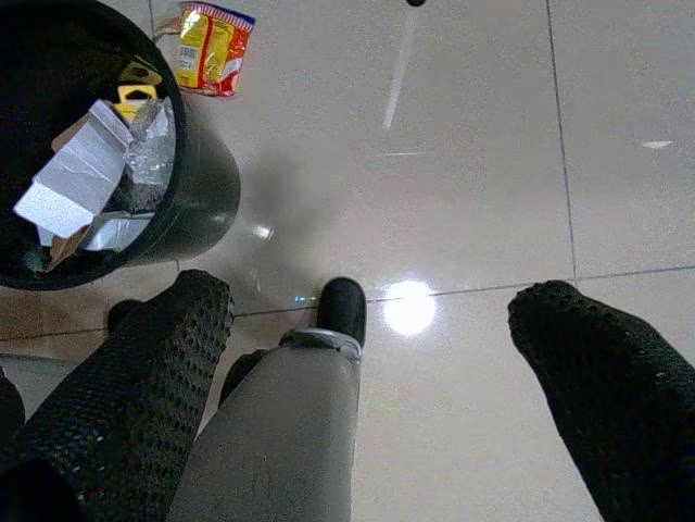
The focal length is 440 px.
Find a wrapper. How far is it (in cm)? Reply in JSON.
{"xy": [213, 47], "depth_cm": 59.3}
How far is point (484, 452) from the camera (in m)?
0.624
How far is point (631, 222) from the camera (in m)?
0.618
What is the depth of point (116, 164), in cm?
45.8
